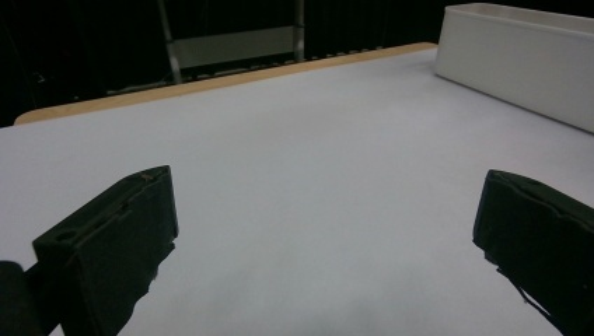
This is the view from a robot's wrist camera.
Q1. From where this photo was taken, how far away is the spot at (513, 67)? Report lengths in metres. Roughly is fine.
A1. 0.37 m

Q2. The spot at (471, 44) or the spot at (331, 205): which one is nearer the camera?
A2. The spot at (331, 205)

Q3. what depth is the spot at (350, 319) at
Report lengths in metres. Roughly is fine.
A3. 0.17 m

